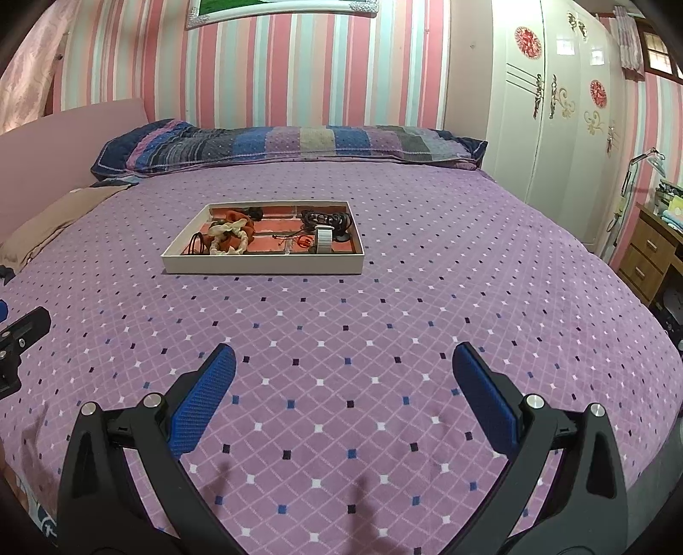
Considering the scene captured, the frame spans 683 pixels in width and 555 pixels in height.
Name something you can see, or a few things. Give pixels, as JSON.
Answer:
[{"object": "white band", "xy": [323, 239]}]

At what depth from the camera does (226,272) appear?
0.381 m

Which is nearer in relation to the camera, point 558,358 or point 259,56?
point 558,358

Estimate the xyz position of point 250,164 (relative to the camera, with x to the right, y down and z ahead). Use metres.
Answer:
(-0.408, -0.483, 1.074)

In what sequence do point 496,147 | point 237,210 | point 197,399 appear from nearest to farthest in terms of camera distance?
point 197,399
point 237,210
point 496,147

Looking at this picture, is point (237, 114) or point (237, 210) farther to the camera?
point (237, 114)

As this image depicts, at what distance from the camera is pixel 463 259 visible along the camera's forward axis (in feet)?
1.470

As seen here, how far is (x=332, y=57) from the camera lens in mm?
1327

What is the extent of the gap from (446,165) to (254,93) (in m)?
1.337

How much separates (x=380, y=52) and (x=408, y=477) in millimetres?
2020

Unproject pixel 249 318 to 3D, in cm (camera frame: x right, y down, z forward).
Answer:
(-11.1, 5.7, 30.5)

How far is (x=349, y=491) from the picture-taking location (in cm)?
15.2

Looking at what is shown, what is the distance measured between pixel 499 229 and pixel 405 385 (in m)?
0.534

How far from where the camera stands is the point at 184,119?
57.15 inches

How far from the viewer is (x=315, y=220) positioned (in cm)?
52.6

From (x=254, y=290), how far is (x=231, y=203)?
0.297m

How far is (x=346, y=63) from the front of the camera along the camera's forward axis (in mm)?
1358

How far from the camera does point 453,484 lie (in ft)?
0.491
